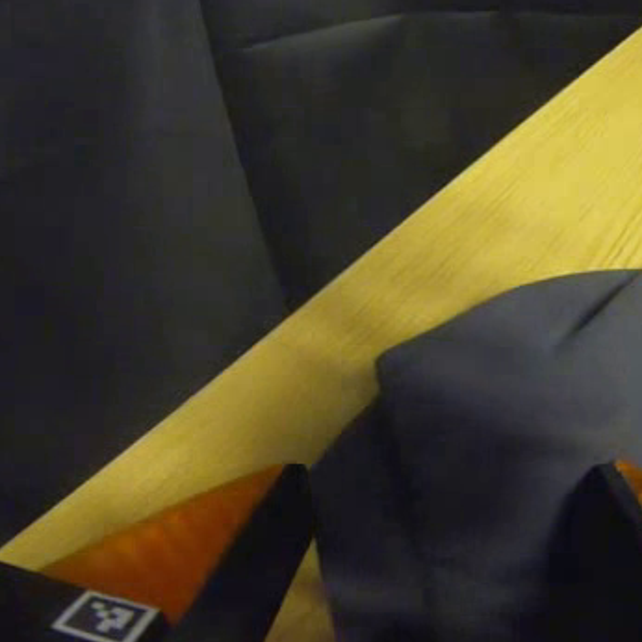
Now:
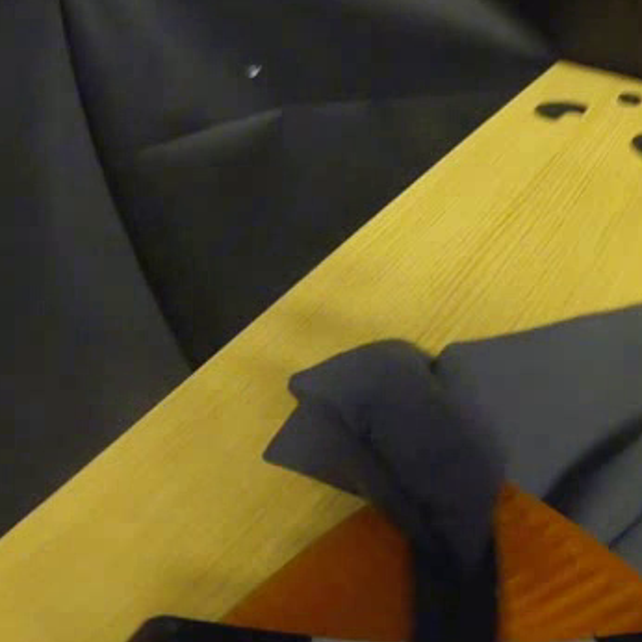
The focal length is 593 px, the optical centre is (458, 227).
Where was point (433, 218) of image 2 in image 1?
[608, 115]
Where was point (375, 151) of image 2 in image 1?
[505, 67]
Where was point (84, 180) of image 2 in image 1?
[188, 79]
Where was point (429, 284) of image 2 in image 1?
[622, 176]
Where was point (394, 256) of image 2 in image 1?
[577, 148]
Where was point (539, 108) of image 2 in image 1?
out of view
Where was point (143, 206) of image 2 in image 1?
[251, 112]
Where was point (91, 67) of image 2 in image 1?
out of view
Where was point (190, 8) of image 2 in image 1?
out of view
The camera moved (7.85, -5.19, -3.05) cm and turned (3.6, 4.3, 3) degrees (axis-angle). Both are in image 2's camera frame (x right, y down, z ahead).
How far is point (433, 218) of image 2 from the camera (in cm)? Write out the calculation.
Match in image 1: (608, 115)
Lens distortion: too large to triangulate
Estimated depth ≈ 39.0 cm
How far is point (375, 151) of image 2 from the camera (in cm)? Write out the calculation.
Match in image 1: (505, 67)
Lens distortion: too large to triangulate
Estimated depth ≈ 58.9 cm
